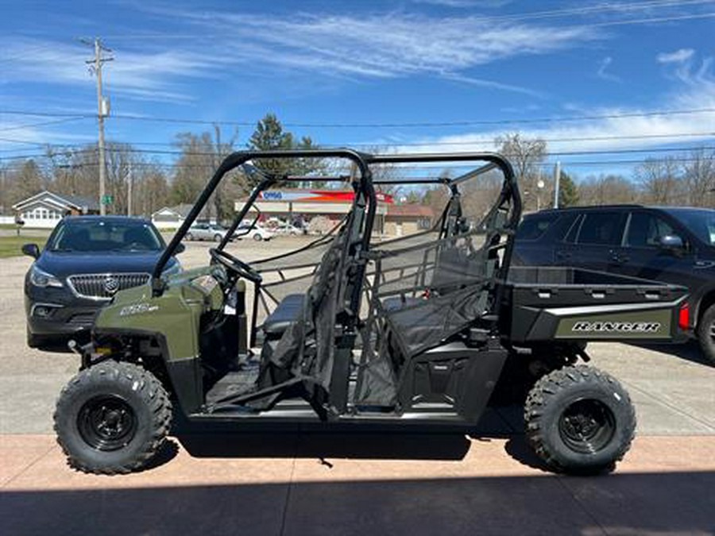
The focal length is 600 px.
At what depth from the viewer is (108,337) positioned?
159 inches

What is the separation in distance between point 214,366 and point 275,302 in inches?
34.8

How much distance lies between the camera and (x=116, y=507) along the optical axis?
3.42m

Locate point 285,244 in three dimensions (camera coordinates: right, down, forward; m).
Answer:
(-0.79, -0.25, 6.62)

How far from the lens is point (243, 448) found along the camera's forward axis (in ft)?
14.2

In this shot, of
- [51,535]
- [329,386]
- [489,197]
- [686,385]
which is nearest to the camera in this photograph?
[51,535]

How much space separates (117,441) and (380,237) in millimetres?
2264

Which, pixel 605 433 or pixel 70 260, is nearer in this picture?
pixel 605 433

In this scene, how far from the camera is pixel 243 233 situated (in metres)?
5.39

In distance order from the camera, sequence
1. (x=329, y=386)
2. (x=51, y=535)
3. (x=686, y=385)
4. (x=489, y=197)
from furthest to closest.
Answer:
(x=686, y=385) → (x=489, y=197) → (x=329, y=386) → (x=51, y=535)

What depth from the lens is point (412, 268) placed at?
3.97m

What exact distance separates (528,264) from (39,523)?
7508 mm

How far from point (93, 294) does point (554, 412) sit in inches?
198

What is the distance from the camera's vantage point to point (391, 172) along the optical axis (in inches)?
219

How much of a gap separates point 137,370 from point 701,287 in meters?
6.07

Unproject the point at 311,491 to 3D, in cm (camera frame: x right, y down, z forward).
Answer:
(-28, 136, 365)

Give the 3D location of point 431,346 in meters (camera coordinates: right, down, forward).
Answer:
(0.48, 0.50, 3.87)

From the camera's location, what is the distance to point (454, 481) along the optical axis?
12.6 ft

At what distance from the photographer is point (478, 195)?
4.71m

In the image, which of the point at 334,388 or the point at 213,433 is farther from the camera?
the point at 213,433

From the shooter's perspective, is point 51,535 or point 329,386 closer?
point 51,535

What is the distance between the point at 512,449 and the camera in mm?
4371

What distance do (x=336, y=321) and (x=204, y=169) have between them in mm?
78762
